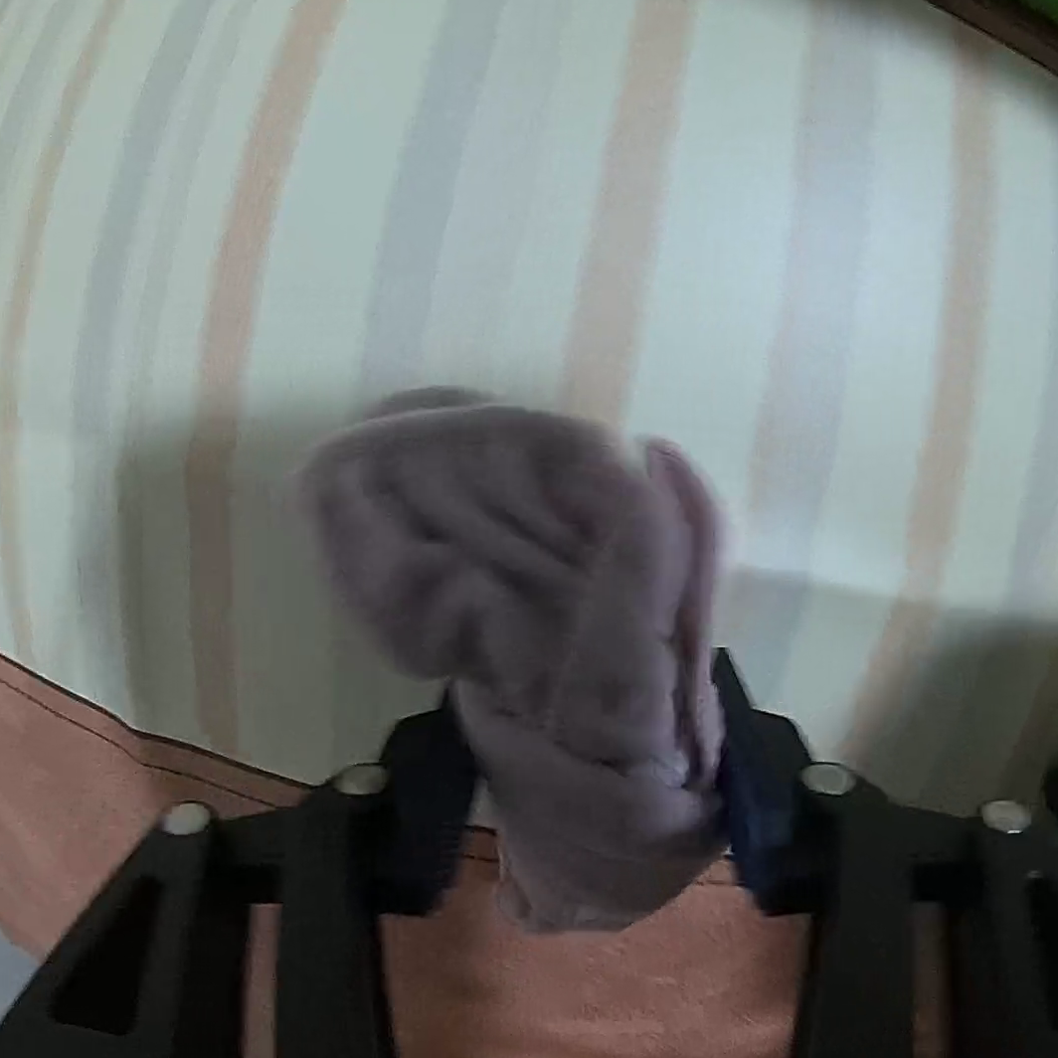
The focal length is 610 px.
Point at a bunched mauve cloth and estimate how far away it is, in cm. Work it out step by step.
Pixel: (526, 583)
Opposite edges: (449, 694), (719, 547)
Size in the image = sqrt((719 - 449)**2 + (694 - 547)**2) = 307 px
Actual size ~ 5.0 cm
Distance from the camera = focal length * actual size / size in the image = 610 * 5.0 / 307 = 9.9 cm
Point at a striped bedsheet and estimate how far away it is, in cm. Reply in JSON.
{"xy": [685, 225], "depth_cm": 11.6}
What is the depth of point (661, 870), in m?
0.087
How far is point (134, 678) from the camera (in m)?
0.131
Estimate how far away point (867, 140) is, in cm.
11.3
